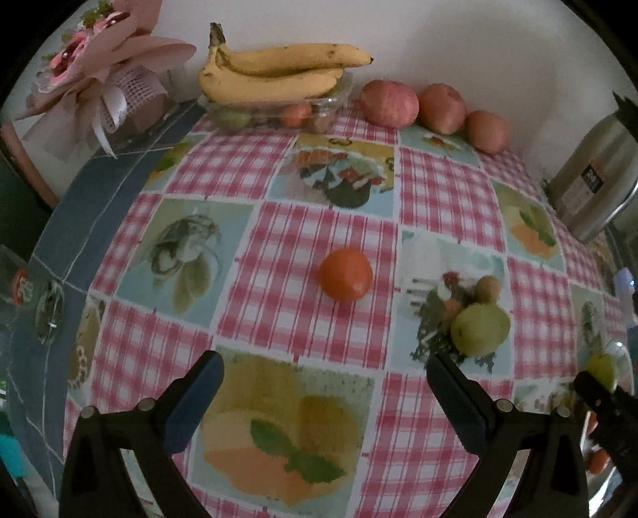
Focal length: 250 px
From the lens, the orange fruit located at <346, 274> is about 153 mm away.
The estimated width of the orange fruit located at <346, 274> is 37 mm.
